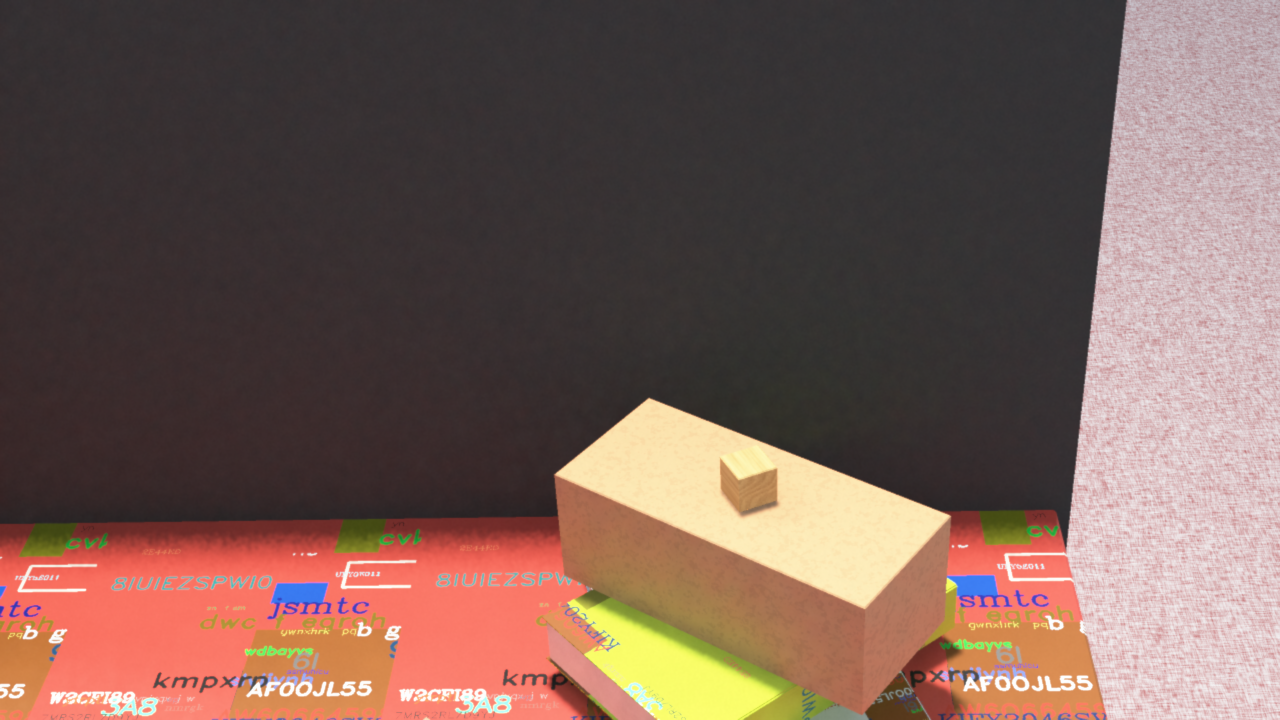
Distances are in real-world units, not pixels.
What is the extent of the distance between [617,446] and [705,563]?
10.9cm

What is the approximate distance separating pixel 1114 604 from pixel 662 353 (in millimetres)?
1397

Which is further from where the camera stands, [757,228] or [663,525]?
[757,228]

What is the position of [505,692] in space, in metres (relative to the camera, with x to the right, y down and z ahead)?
(-0.085, 0.211, 1.124)

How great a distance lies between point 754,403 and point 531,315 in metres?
0.164

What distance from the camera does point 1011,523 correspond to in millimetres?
1238

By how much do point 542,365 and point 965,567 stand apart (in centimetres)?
31.7

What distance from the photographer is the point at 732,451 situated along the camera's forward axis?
110.3cm

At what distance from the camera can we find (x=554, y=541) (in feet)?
4.087

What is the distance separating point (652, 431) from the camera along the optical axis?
1.124 m

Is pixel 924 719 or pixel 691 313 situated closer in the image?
pixel 924 719

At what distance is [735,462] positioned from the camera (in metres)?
1.051

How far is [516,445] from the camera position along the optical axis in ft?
4.051

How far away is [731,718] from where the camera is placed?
3.369ft

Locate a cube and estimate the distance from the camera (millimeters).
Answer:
(748, 478), 1040 millimeters

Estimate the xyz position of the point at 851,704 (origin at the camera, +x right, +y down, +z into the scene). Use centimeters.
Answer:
(12.2, 19.9, 102.4)

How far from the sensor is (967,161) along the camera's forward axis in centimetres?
109.9
